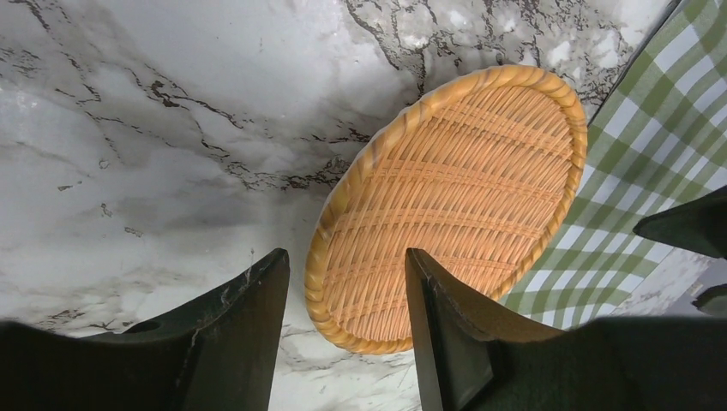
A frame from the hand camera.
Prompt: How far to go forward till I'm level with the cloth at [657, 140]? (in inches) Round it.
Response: About 6 in.

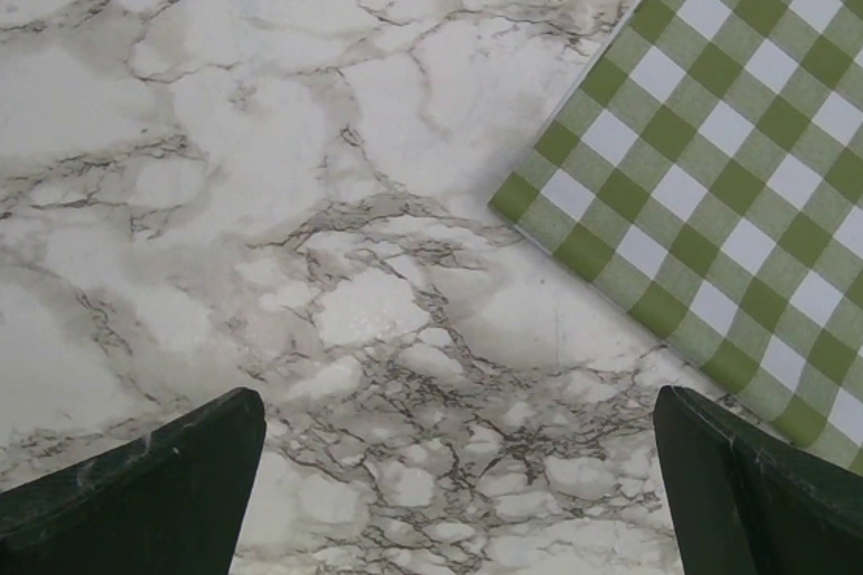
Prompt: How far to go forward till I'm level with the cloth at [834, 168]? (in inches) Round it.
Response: About 9 in.

